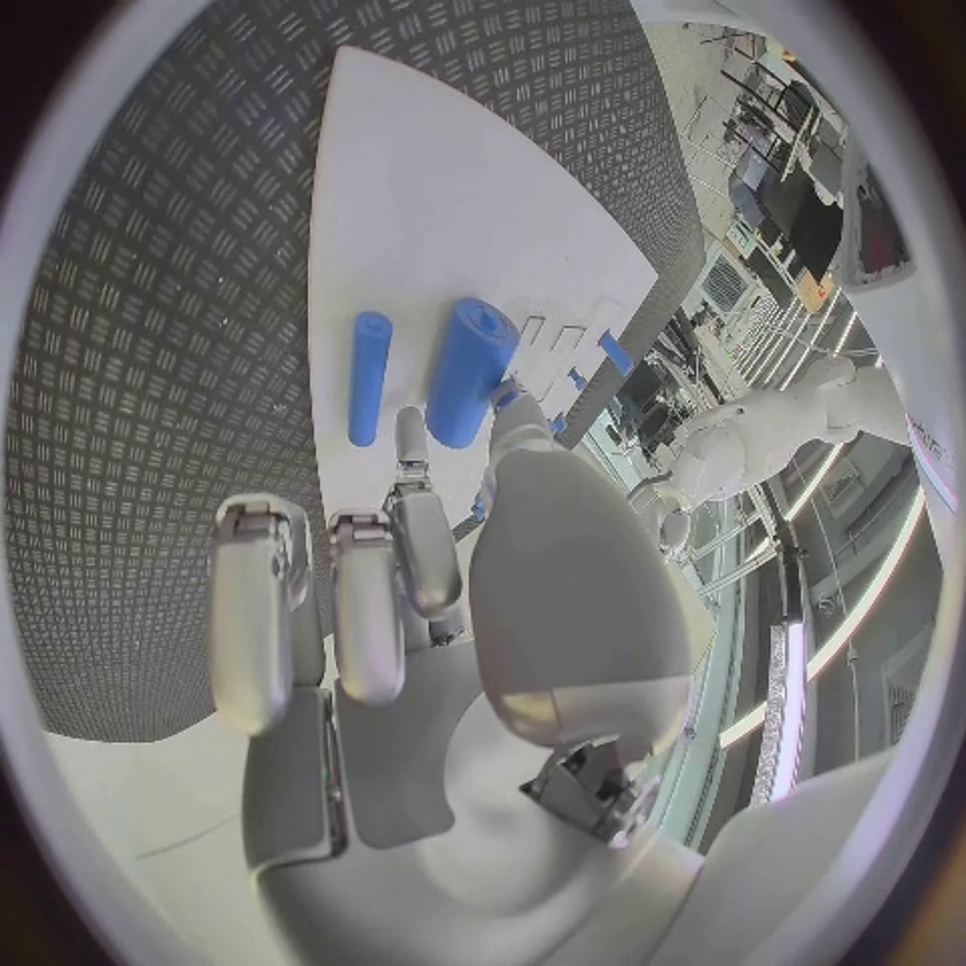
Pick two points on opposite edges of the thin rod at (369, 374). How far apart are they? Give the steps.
Real span ≈ 4.9 cm
Endpoints: (365, 446), (373, 313)
Span in pixels = √((373 - 365)² + (446 - 313)²) = 133 px
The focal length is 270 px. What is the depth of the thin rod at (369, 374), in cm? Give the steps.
Depth = focal length · real span / span in pixels = 270 · 4.9 / 133 = 9.9 cm
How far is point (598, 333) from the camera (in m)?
0.259
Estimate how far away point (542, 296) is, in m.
0.158
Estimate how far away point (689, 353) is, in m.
0.598
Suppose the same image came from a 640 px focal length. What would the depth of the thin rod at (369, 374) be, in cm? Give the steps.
Depth = focal length · real span / span in pixels = 640 · 4.9 / 133 = 23.6 cm
